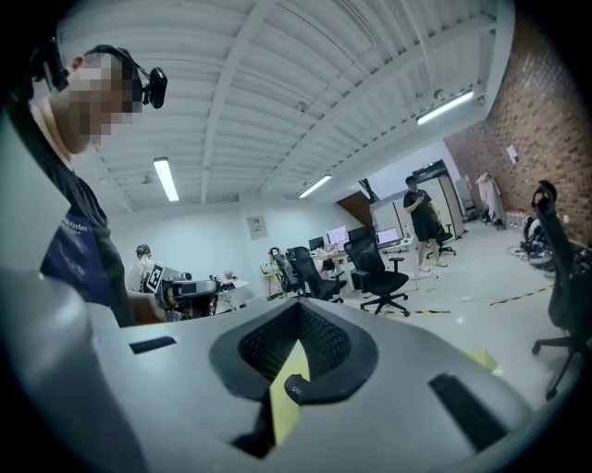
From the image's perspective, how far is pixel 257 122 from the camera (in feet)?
5.275

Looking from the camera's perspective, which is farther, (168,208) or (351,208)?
(351,208)

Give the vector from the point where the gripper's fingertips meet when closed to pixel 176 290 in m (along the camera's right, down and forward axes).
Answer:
(-0.224, 0.055, 0.099)

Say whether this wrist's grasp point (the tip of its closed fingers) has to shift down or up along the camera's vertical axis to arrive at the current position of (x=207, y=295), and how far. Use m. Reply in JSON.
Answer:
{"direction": "down", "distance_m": 0.062}

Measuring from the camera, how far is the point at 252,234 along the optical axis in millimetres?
3398

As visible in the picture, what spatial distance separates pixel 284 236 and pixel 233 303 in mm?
2155

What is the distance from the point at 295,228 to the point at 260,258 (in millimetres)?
1419

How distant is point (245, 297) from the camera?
2.969 metres

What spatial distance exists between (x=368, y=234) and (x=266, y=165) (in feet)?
7.805

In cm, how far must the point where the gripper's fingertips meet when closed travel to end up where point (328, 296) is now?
178.4

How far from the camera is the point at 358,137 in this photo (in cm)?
240.3

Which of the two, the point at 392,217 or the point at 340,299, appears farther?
the point at 392,217

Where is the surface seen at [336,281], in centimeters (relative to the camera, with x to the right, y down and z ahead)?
(50.1, 61.5, 172.7)

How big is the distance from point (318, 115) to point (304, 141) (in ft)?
1.669

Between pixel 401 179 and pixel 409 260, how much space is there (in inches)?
158.37

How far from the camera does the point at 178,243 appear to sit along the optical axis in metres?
2.495

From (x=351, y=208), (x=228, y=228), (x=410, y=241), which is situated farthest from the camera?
(x=351, y=208)

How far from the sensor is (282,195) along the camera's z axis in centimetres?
425.6

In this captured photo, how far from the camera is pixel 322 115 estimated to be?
1.738 m

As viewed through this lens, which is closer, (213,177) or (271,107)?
(271,107)

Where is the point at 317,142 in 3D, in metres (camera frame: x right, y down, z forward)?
(0.388, -1.769, 2.407)

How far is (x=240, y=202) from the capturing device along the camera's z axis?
346.8cm

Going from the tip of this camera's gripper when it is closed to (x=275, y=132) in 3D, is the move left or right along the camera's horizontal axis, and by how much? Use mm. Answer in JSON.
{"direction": "left", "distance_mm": 345}

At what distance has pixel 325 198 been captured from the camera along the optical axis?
4.712 metres

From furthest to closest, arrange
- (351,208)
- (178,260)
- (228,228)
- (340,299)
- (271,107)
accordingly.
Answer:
(351,208) → (228,228) → (178,260) → (340,299) → (271,107)

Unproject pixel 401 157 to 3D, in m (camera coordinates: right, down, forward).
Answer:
(2.529, -1.862, 2.674)

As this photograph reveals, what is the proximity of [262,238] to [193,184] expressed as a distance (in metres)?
2.026
